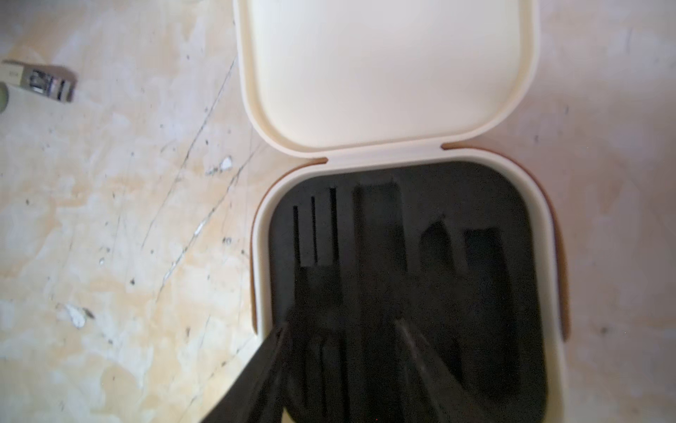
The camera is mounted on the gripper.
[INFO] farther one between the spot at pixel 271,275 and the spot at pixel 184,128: the spot at pixel 184,128
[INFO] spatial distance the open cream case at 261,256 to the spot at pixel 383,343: 6 cm
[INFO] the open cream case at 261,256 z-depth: 10 cm
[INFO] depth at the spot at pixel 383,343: 9 cm
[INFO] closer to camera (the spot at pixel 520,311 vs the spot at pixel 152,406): the spot at pixel 520,311
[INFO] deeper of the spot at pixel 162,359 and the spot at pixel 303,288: the spot at pixel 162,359
